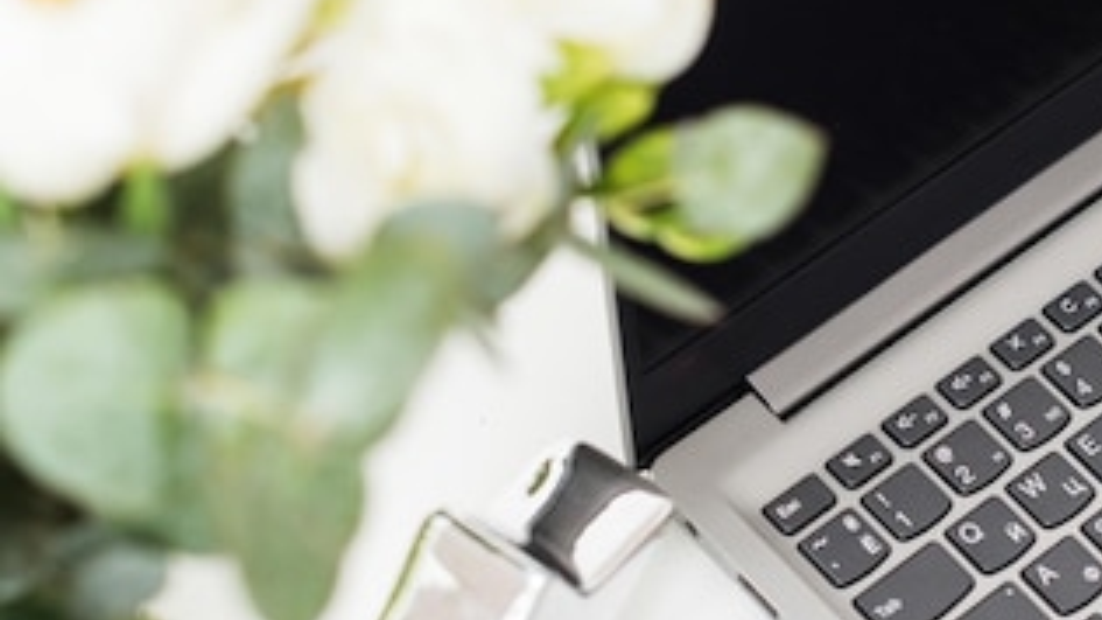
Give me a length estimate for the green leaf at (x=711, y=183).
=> 40 mm
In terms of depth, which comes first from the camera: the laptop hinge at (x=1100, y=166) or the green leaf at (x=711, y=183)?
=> the green leaf
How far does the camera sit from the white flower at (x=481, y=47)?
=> 787 mm
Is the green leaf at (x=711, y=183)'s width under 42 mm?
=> yes
